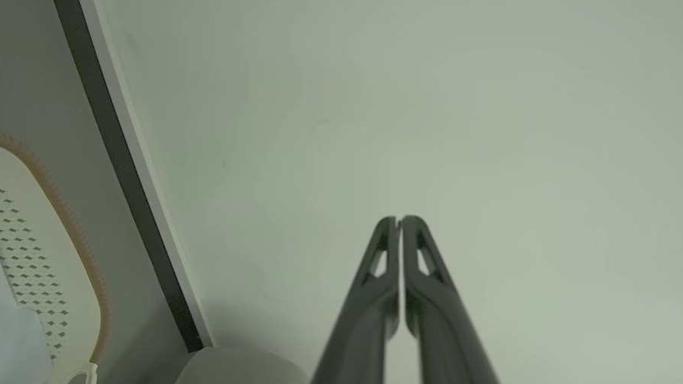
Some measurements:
Which one's further back, the basket or the spot at <268, 60>? Answer in a sentence.
Between the basket and the spot at <268, 60>, the more distant from the lens is the spot at <268, 60>.
Kindly provide the distance between the spot at <39, 296> and the spot at <667, 41>. Answer in a sentence.
The distance of the spot at <39, 296> from the spot at <667, 41> is about 90.7 cm.
is the wall @ <513, 60> closer than 100 cm to the camera
(Y/N)
Y
Depth estimate for the spot at <500, 145>, please. Answer in a sentence.
In this image, the depth of the spot at <500, 145> is roughly 58.8 cm.
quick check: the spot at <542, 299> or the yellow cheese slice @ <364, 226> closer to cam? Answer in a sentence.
I don't see the yellow cheese slice anywhere in the frame.
